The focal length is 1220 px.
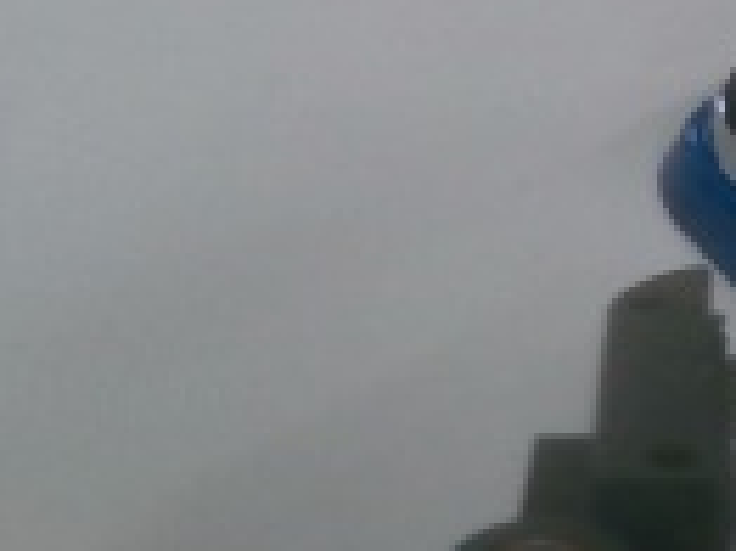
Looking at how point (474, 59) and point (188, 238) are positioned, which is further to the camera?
point (474, 59)

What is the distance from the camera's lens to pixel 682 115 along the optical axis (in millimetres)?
189

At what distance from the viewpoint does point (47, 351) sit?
0.160m

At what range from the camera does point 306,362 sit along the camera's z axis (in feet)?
0.521

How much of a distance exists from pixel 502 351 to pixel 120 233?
5.3 cm

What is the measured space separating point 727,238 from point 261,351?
64 mm

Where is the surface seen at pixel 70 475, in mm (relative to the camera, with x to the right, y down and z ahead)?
(-32, 23, 149)

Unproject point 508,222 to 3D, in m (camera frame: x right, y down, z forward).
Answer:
(0.020, -0.008, 0.174)

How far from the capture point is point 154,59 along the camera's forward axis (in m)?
0.196

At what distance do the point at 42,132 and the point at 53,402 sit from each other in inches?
1.83

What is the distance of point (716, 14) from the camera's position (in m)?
0.206

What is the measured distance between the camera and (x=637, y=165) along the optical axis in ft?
0.596

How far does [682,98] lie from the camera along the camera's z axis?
0.191m

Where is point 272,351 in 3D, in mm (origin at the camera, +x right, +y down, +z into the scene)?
(-11, 10, 160)

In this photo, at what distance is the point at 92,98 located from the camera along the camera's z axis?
19.0 cm

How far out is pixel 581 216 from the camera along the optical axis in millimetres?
175

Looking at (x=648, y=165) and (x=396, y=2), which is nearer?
(x=648, y=165)

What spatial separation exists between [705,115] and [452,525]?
0.239 ft

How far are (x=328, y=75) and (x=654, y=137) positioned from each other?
51 millimetres
